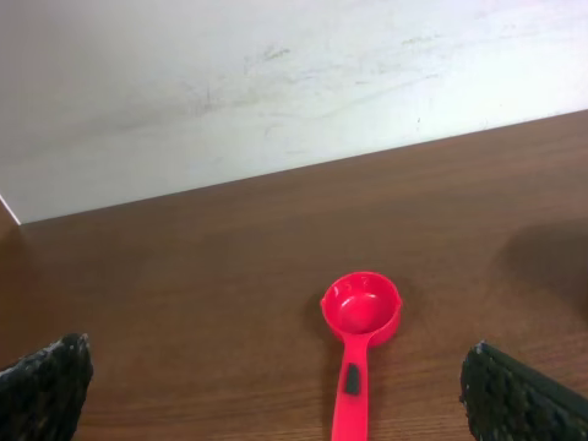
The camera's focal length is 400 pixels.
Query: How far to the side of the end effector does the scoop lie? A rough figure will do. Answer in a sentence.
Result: In the left-right direction, the scoop is displaced from the claw by 64 mm to the right.
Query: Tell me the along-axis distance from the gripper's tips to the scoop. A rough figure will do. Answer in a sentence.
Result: The forward distance from the fingertips along the gripper's axis to the scoop is 195 mm.
